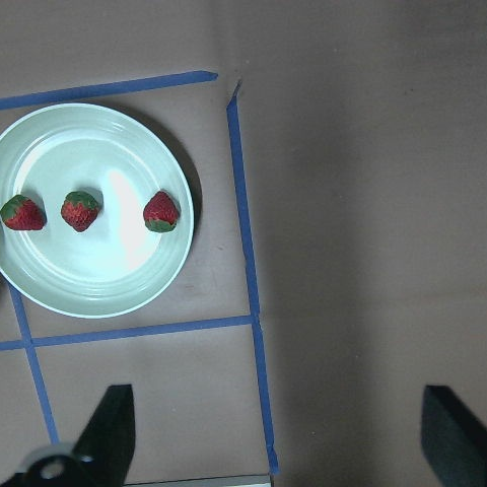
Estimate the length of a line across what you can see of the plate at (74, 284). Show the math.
True size ~ 19.8 cm
Opposite edges: (85, 103), (85, 317)
Size in pixels = 317 - 103 = 214 px
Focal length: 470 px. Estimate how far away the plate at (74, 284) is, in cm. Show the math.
Distance from the camera = focal length * true size / size in pixels = 470 * 19.8 / 214 = 43.5 cm
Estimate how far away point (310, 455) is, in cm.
51.3
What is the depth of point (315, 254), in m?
0.455
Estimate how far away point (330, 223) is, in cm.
44.7
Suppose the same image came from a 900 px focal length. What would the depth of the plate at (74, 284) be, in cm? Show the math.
Distance from the camera = focal length * true size / size in pixels = 900 * 19.8 / 214 = 83.3 cm
